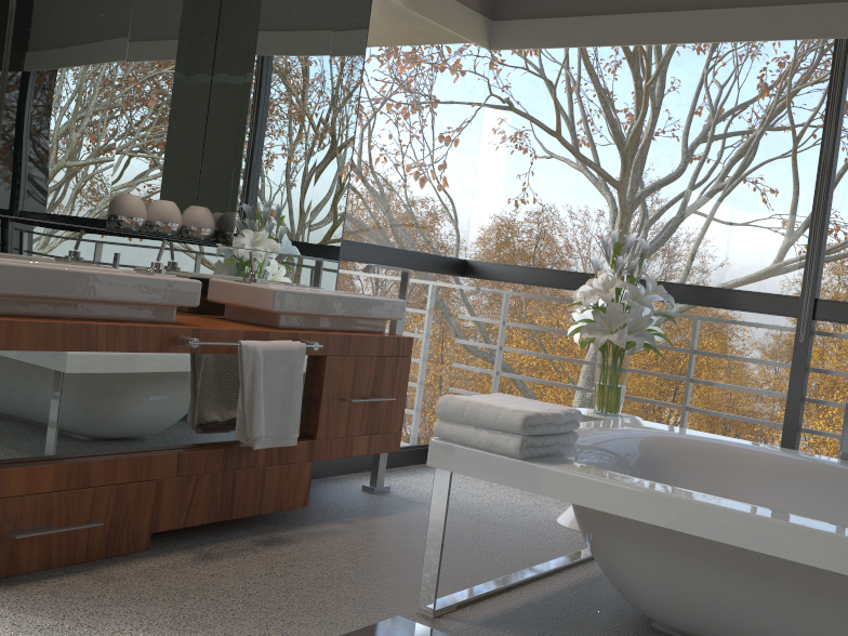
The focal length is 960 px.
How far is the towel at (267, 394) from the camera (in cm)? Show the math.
Opposite edges: (273, 340), (269, 447)
Actual size ~ 36.2 cm
Size in the image = sqrt((273 - 269)**2 + (447 - 340)**2) = 107 px
Depth = focal length * actual size / size in the image = 960 * 36.2 / 107 = 324.8 cm
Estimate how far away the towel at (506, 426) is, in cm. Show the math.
Opposite edges: (435, 411), (578, 439)
Actual size ~ 42.1 cm
Size in the image = sqrt((578 - 435)**2 + (439 - 411)**2) = 146 px
Depth = focal length * actual size / size in the image = 960 * 42.1 / 146 = 276.8 cm
